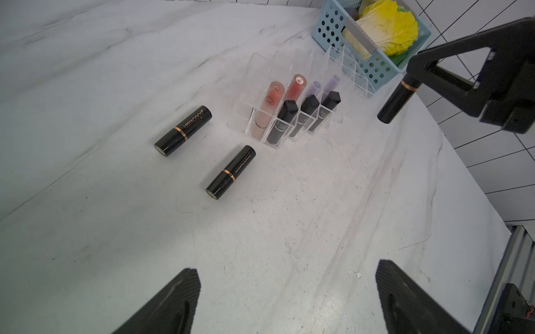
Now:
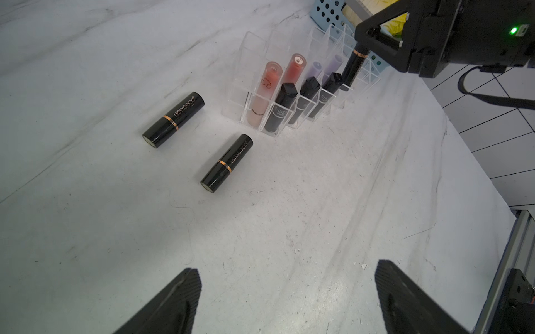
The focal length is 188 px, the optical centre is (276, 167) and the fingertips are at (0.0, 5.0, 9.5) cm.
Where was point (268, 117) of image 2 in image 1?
[270, 130]
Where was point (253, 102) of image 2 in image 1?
[257, 117]
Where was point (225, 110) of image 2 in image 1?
[231, 122]
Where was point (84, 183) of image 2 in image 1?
[99, 188]
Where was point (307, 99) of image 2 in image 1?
[307, 114]
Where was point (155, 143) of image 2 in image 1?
[165, 152]
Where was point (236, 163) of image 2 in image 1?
[239, 173]
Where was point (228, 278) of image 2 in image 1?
[228, 282]
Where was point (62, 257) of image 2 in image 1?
[76, 255]
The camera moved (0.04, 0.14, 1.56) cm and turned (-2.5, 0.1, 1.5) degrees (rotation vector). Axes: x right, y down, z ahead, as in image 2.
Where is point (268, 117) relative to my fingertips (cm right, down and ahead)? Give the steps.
Match in image 1: (270, 130)
Lens distortion: small
Without the rotation = (270, 130) rotated by (2.5, -0.1, -1.5) degrees = (269, 122)
Disparity in y = 122 - 117 = 5 px, too small to triangulate
Depth ≈ 24.3 cm
Right of the camera ≈ -1.1 cm
Down from the camera ≈ -6.1 cm
Offset = (right, down, depth) - fingertips = (-1.1, -6.1, 24.3) - (0.0, 5.0, 9.5) = (-1.1, -11.1, 14.8) cm
If I closed now, would that point be between the fingertips? no
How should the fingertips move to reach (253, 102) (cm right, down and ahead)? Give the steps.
Match in image 1: (257, 117)
Lens distortion: small
Without the rotation = (257, 117) rotated by (2.5, -0.1, -1.5) degrees = (255, 109)
Disparity in y = 109 - 102 = 7 px, too small to triangulate
Depth ≈ 22.8 cm
Right of the camera ≈ -2.8 cm
Down from the camera ≈ -7.4 cm
Offset = (right, down, depth) - fingertips = (-2.8, -7.4, 22.8) - (0.0, 5.0, 9.5) = (-2.8, -12.4, 13.3) cm
If I closed now, would that point be between the fingertips? no
